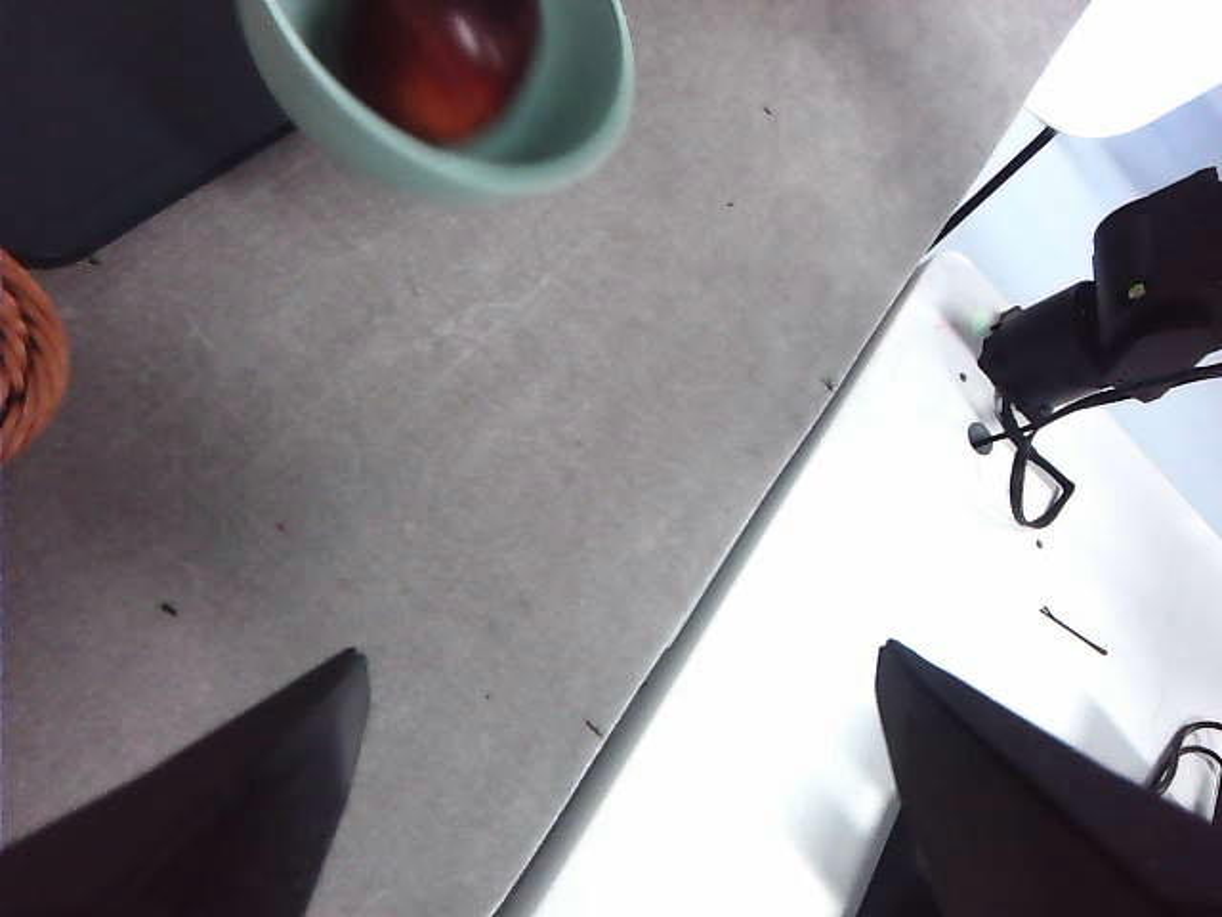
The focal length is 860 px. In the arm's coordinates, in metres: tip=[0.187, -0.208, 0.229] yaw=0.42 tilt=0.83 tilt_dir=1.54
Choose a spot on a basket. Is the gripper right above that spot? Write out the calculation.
Basket: pixel (31, 329)
Spot straight below the gripper: (368, 747)
Offset right in the picture ≈ -0.110 m
Offset up in the picture ≈ 0.100 m
Picture right, in the arm's axes = (cos(yaw), sin(yaw)) = (cos(0.42), sin(0.42)) = (0.913, 0.408)
Picture up, in the arm's axes = (-sin(yaw), cos(yaw)) = (-0.408, 0.913)
Move = offset right · picture right + offset up · picture up = -0.110 · (0.913, 0.408) + 0.100 · (-0.408, 0.913) = (-0.141, 0.046) m
Target = tip + move = (0.187, -0.208) + (-0.141, 0.046) = (0.046, -0.162) m
Distance to move = √((-0.141)² + 0.046²) = 0.148 m
Lined up (within 0.02 m)? 0.148 ≥ 0.02, so no
